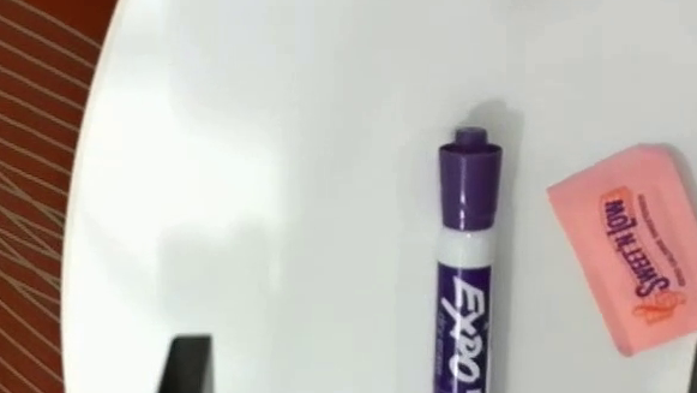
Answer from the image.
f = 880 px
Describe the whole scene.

A capped Expo marker and a pink Sweet'N Low packet lie on a white surface with a curved edge. Beyond the edge on the left is a reddish-brown area patterned with pale lines. Dark tips, probably the gripper's, show at the bottom left and the right edge.

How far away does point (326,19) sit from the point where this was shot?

25.0 cm

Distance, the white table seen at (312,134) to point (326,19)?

3.3 cm

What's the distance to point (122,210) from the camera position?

26.0 cm

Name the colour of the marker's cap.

The marker's cap is purple.

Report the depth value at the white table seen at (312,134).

26.0 cm

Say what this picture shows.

The picture shows an Expo marker and a Sweet'N Low packet lying on a round-edged white surface.

